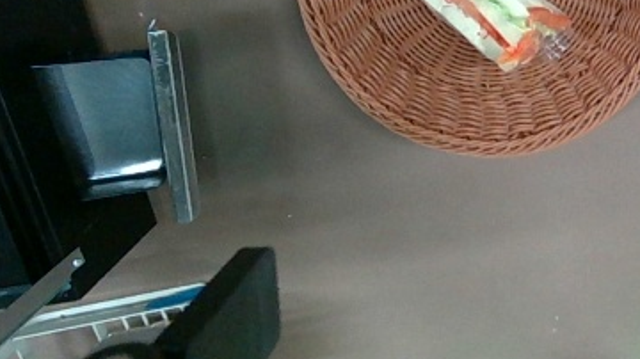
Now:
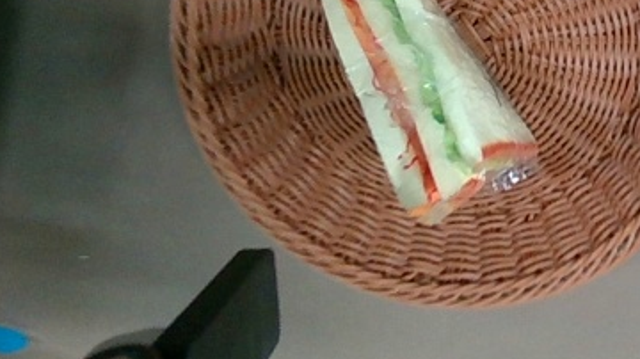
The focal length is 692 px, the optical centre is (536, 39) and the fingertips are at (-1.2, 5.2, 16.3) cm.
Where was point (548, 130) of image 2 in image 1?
[572, 5]
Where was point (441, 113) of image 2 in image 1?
out of view
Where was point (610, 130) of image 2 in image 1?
out of view
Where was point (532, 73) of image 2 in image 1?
out of view
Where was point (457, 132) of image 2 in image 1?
[508, 5]
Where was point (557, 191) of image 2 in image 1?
[594, 48]
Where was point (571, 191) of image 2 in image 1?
[604, 43]
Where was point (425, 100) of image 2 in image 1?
out of view
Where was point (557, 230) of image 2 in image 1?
[602, 71]
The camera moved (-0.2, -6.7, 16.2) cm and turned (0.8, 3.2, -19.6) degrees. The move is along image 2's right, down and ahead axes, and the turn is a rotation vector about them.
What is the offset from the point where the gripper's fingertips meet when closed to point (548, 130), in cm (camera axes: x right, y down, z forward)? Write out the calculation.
Same point in image 1: (572, 5)
Lens distortion: small
With the camera's turn undone = (572, 5) rotated by (-0.8, -3.2, 19.6) degrees = (542, 22)
Shift in y = 22 − 130 = -108 px
Pixels from centre = 22 − 39 = -17 px
Depth = (focal length × move down − pixels from centre × move ahead) / shift = (692 × (-6.7) − (-17) × 16.2) / (-108) = (-4636.4 − (-275.4)) / (-108) = -4361 / (-108) = 40.4 cm
Right of the camera = (x − centre x) × depth / focal length = (548 − 536) × 40.4 / 692 = 0.7 cm
Down from the camera = (y − centre y) × depth / focal length = (130 − 39) × 40.4 / 692 = 5.3 cm
Offset = (right, down, depth) − fingertips = (0.7, 5.3, 40.4) − (-1.2, 5.2, 16.3) = (1.9, 0.1, 24.1) cm
Between the fingers? no
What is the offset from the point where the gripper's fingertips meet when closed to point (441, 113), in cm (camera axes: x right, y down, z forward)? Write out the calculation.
Same point in image 1: out of view, so can't triangulate
Depth ≈ 31.5 cm
Right of the camera = (x − centre x) × depth / focal length = (441 − 536) × 31.5 / 692 = -4.3 cm
Down from the camera = (y − centre y) × depth / focal length = (113 − 39) × 31.5 / 692 = 3.4 cm
Offset = (right, down, depth) − fingertips = (-4.3, 3.4, 31.5) − (-1.2, 5.2, 16.3) = (-3.1, -1.8, 15.2) cm
Between the fingers? no
